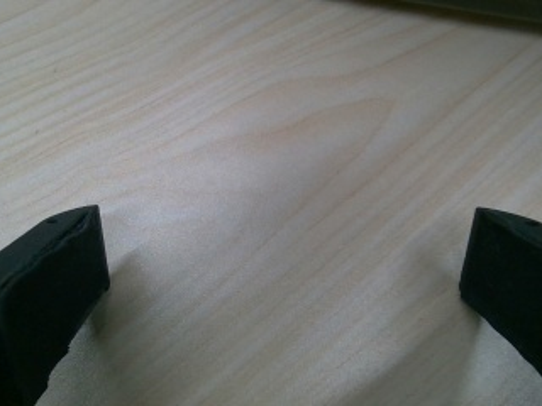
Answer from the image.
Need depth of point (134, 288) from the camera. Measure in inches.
Looking through the camera, point (134, 288) is about 3.8 in away.

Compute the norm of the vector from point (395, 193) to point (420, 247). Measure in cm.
The straight-line distance between point (395, 193) and point (420, 247) is 1.7 cm.

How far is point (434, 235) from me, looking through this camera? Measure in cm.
The distance from the camera to point (434, 235) is 10.5 cm.

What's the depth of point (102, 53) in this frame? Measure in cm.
Looking through the camera, point (102, 53) is about 13.1 cm away.

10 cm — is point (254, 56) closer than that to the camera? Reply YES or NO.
NO

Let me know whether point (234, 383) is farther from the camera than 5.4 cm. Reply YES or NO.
YES

